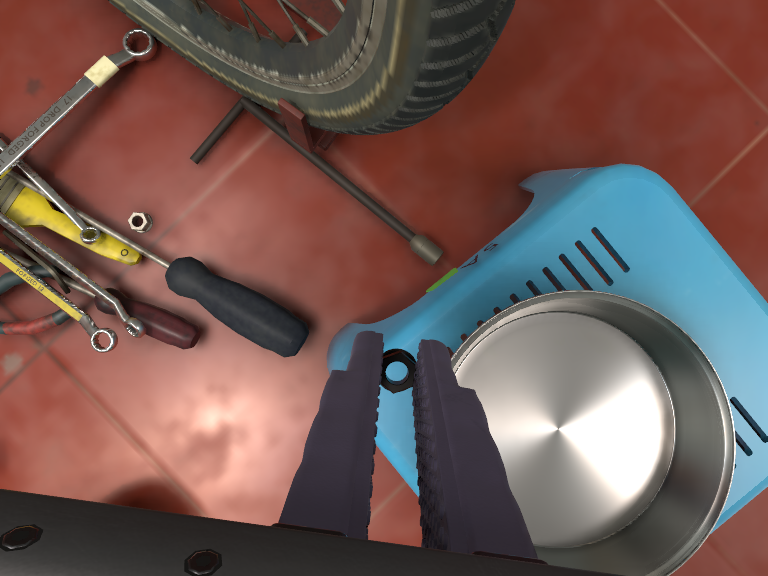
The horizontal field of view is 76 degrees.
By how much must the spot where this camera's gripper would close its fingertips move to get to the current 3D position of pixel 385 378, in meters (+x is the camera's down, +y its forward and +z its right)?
(0.006, -0.004, -0.005)

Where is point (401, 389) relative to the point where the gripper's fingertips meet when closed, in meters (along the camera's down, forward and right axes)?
(0.010, -0.004, 0.001)

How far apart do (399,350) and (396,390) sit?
1.7 cm

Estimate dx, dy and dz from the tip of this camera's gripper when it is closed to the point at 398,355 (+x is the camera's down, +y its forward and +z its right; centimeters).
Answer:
(-0.3, -0.3, 0.0)

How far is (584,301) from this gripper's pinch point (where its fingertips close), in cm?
10.6

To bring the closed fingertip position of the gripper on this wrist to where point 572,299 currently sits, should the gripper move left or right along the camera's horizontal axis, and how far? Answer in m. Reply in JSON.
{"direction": "right", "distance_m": 0.087}

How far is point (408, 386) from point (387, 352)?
0.02m

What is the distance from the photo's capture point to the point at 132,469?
42.6cm

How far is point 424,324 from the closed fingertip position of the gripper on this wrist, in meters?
0.08

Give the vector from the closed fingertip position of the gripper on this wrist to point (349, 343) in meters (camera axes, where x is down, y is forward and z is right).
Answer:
(0.009, 0.148, -0.031)

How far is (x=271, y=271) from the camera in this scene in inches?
16.92

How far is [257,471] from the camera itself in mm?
427

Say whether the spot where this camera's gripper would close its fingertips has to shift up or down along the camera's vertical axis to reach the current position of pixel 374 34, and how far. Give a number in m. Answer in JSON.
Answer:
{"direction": "up", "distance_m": 0.138}

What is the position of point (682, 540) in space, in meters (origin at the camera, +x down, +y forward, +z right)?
(0.124, 0.242, 0.146)

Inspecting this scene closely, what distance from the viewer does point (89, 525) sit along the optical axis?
0.223ft

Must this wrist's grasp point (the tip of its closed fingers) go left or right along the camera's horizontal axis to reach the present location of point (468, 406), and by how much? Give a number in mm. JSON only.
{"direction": "right", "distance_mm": 19}

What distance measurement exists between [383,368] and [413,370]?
1.2 cm

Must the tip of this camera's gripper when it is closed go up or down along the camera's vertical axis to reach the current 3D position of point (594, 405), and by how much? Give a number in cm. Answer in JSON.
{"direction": "down", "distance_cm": 3.3}

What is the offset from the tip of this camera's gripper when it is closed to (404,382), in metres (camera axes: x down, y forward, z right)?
(0.008, -0.003, 0.003)

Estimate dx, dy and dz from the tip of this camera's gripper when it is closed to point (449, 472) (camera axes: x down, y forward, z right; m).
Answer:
(0.011, -0.094, 0.009)
